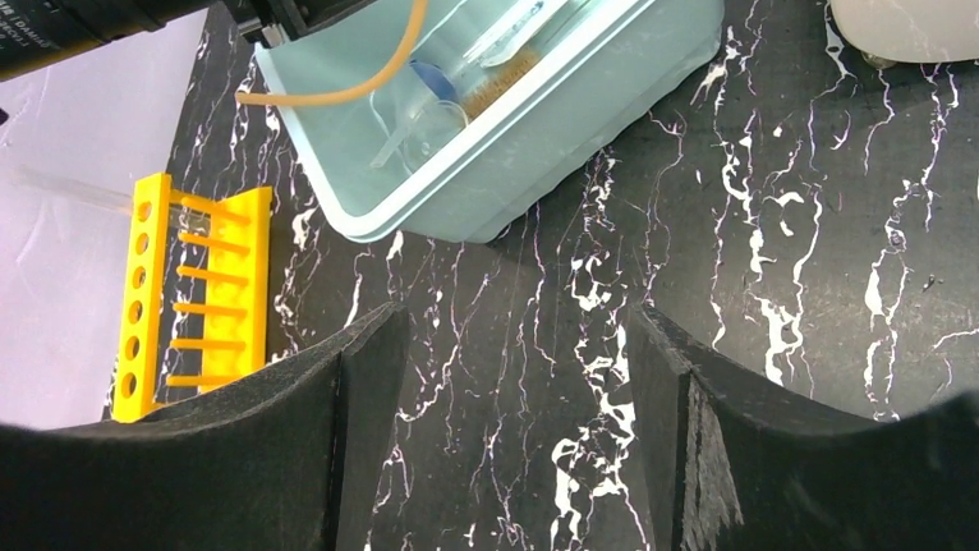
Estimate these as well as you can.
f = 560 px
What's the left-right separation from the fingertips to the teal bin at column 630, row 38 (meters)? Use signs: + is right.
=> 0.060
Compute the distance along the gripper's forward axis from the finger tips to the teal bin at column 630, row 38. [meters]
=> 0.205
